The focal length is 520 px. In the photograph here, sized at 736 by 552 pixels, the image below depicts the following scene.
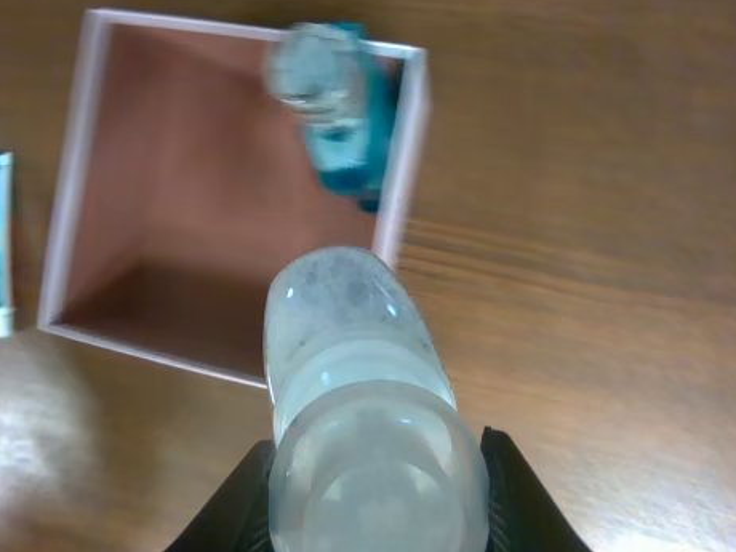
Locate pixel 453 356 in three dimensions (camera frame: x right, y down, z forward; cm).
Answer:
(5.8, 5.5, 35.7)

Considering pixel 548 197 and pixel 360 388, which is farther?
pixel 548 197

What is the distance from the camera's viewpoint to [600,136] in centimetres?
34.1

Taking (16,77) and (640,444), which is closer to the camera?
(640,444)

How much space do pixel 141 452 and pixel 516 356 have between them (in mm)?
291

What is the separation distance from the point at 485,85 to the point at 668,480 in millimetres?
284

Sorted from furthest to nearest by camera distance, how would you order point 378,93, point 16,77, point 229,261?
point 16,77
point 229,261
point 378,93

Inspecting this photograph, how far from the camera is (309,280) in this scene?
5.51 inches

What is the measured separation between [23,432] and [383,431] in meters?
0.45

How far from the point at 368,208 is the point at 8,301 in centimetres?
29.9

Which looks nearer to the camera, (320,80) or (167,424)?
(320,80)

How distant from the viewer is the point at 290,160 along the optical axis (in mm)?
373

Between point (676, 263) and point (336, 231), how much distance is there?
0.22m

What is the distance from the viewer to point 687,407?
1.097 ft

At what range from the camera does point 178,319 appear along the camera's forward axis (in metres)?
0.39

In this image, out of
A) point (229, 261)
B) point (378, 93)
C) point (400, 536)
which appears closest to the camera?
point (400, 536)

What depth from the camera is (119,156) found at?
341 millimetres

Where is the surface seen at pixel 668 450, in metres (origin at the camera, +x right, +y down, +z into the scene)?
(0.192, 0.112, 0.336)

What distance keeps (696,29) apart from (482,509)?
0.37 meters

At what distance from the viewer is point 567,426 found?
346mm

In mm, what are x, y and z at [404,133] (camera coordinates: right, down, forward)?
(19, -74, 272)

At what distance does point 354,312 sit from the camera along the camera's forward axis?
0.13 meters

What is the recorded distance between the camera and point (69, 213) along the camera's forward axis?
1.007 ft
